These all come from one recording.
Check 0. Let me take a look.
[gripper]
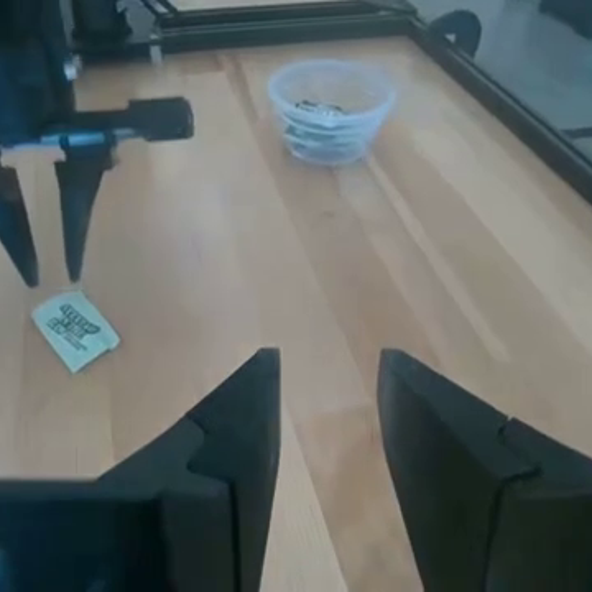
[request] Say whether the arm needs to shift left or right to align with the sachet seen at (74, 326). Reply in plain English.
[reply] The sachet seen at (74, 326)? left.
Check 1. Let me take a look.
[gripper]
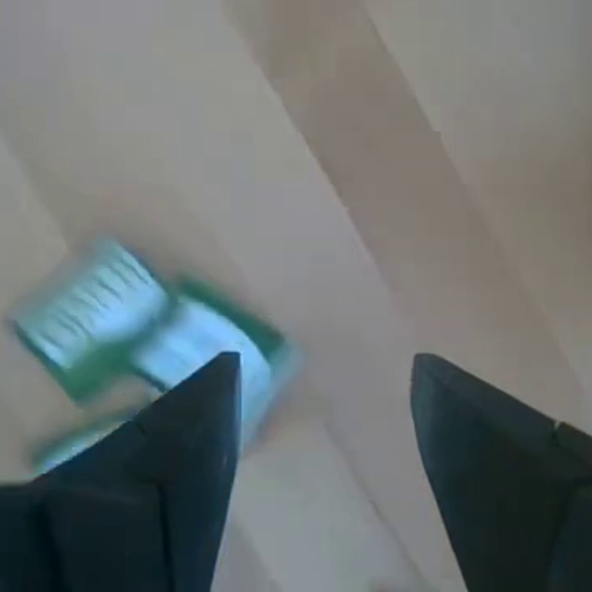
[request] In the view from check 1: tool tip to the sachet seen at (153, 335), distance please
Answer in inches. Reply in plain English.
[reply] The gap is 4 in.
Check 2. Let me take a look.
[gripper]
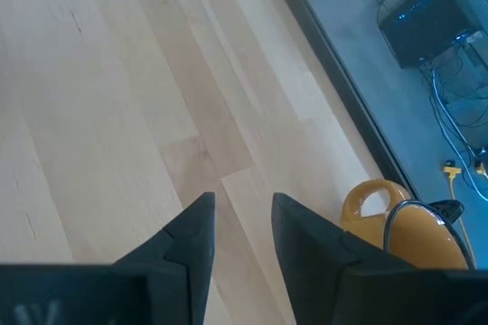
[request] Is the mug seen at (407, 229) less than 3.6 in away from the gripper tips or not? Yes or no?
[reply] no
